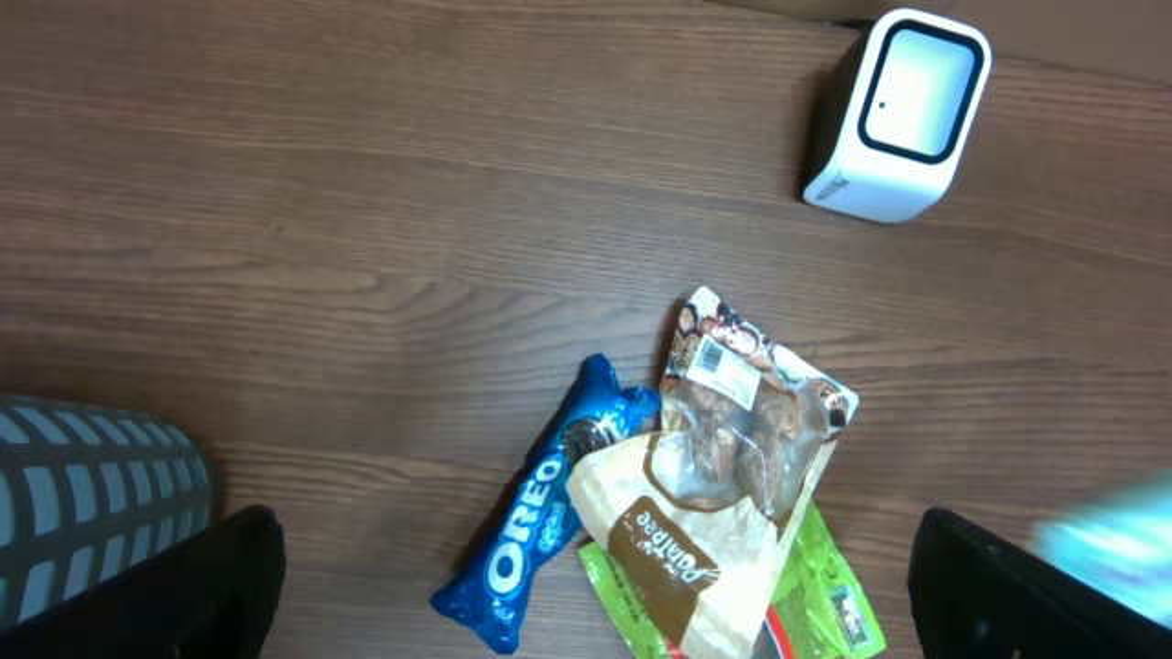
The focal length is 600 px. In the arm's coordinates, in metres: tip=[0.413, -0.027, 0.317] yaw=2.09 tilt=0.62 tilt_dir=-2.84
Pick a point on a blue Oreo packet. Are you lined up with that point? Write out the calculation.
Blue Oreo packet: pixel (482, 601)
Spot straight below the gripper: (515, 446)
Offset right in the image ≈ -0.019 m
Offset up in the image ≈ -0.090 m
Image right, in the arm's axes = (cos(yaw), sin(yaw)) = (cos(2.09), sin(2.09)) = (-0.496, 0.868)
Image up, in the arm's axes = (-sin(yaw), cos(yaw)) = (-0.868, -0.496)
Move = offset right × image right + offset up × image up = -0.019 × (-0.496, 0.868) + (-0.090) × (-0.868, -0.496) = (0.088, 0.028) m
New position = tip + move = (0.413, -0.027) + (0.088, 0.028) = (0.501, 0.001) m
Distance to move = √(0.088² + 0.028²) = 0.092 m
Lined up (within 0.02 m)? 0.092 ≥ 0.02, so no
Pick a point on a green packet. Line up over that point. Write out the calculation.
Green packet: pixel (819, 623)
Spot straight below the gripper: (515, 446)
Offset right in the image ≈ 0.207 m
Offset up in the image ≈ -0.117 m
Image right, in the arm's axes = (cos(yaw), sin(yaw)) = (cos(2.09), sin(2.09)) = (-0.496, 0.868)
Image up, in the arm's axes = (-sin(yaw), cos(yaw)) = (-0.868, -0.496)
Move = offset right × image right + offset up × image up = 0.207 × (-0.496, 0.868) + (-0.117) × (-0.868, -0.496) = (-0.001, 0.238) m
New position = tip + move = (0.413, -0.027) + (-0.001, 0.238) = (0.412, 0.211) m
Distance to move = √((-0.001)² + 0.238²) = 0.238 m
Lined up already (within 0.02 m)? 0.238 ≥ 0.02, so no
